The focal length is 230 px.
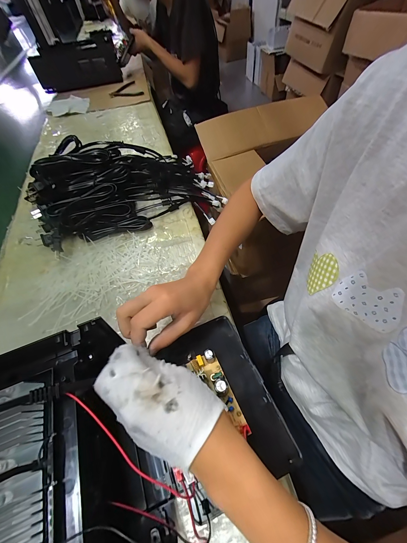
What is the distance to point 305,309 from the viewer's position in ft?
0.992

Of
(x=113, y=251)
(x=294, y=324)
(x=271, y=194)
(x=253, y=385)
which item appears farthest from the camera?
(x=113, y=251)

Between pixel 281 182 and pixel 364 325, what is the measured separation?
22.0 cm

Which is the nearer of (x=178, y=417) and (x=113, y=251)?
(x=178, y=417)

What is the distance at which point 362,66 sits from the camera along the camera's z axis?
1.629 meters

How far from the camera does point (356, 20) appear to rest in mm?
1448

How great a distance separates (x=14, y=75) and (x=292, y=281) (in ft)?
7.080

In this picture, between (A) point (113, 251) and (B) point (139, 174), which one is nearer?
(A) point (113, 251)

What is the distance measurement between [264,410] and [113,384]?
0.183 m

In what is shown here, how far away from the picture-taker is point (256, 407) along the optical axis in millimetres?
283

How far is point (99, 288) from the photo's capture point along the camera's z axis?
40.9 centimetres

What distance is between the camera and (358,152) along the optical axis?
0.766 feet

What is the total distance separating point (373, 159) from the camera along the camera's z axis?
0.213 m

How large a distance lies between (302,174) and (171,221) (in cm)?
28.5

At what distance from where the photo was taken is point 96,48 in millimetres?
955

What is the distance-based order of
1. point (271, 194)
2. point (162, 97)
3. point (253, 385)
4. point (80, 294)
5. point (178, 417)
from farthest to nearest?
point (162, 97) > point (80, 294) > point (271, 194) > point (253, 385) > point (178, 417)

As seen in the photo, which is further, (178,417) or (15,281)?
(15,281)

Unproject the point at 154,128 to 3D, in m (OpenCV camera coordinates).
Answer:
(-0.165, -0.482, 0.781)

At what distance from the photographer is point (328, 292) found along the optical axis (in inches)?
10.34

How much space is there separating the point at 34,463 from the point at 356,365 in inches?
13.08

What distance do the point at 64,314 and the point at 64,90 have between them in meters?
1.162

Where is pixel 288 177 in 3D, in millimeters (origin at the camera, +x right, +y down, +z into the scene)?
(120, -134, 328)

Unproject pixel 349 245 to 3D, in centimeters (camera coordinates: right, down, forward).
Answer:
(15.2, -2.8, 24.1)
